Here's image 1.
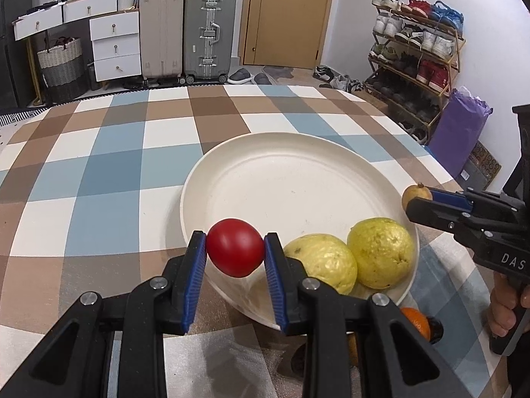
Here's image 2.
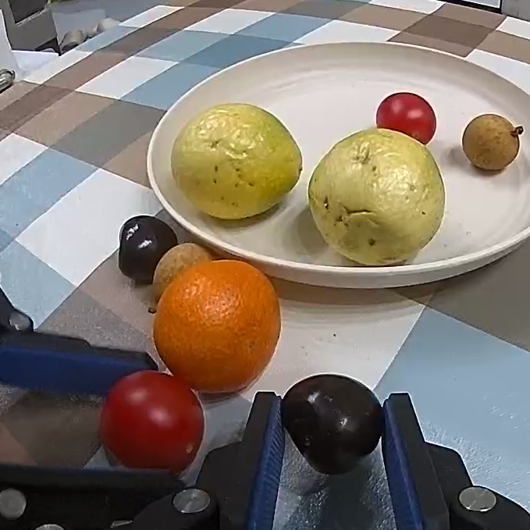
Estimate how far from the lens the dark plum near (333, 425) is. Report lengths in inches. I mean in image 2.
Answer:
Approximately 4.6 inches.
